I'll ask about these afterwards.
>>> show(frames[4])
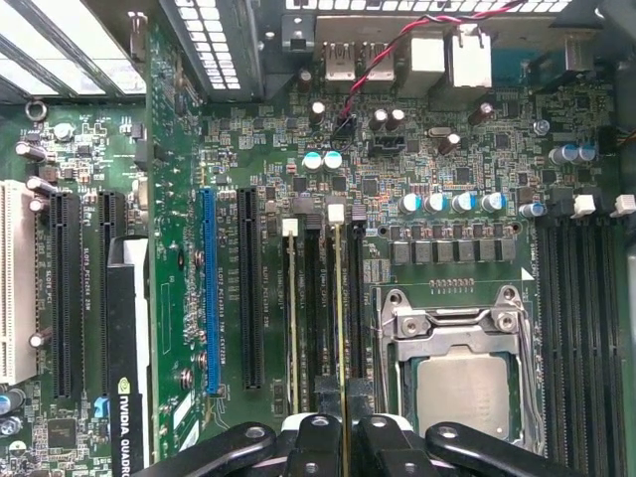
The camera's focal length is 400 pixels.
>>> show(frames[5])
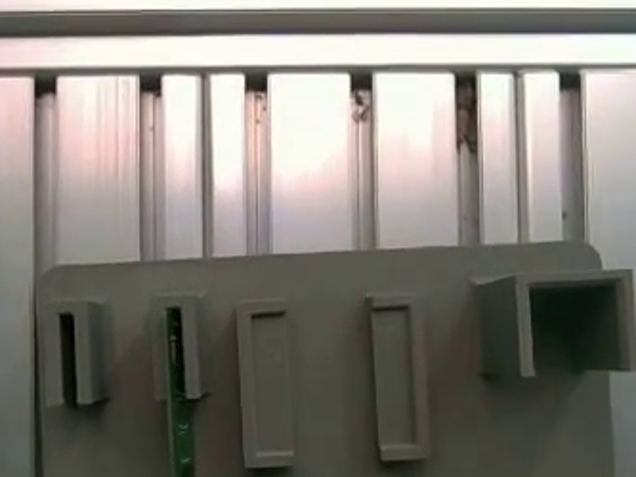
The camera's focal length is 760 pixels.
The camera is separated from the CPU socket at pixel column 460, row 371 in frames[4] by 0.181 m.
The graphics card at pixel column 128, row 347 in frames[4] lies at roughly 0.112 m from the camera.
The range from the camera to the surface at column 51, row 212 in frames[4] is 0.171 m.
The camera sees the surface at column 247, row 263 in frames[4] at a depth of 0.180 m.
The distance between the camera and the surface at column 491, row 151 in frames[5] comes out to 0.297 m.
